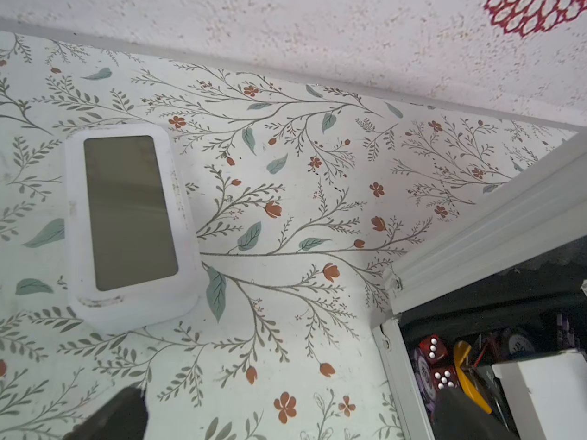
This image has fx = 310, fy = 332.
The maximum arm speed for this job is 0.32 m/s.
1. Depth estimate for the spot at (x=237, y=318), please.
0.235 m
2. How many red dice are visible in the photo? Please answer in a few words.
Two red dice
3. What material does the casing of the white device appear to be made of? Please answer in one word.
Plastic
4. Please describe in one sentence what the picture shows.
A white device with a blank grey display rests on a white surface patterned with flowers and leaves, beside an open case holding dice and other small items.
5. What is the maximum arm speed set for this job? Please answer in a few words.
0.32 m/s
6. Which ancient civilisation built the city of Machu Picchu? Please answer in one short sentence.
The Inca civilisation built Machu Picchu.
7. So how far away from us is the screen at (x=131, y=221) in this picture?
0.206 m
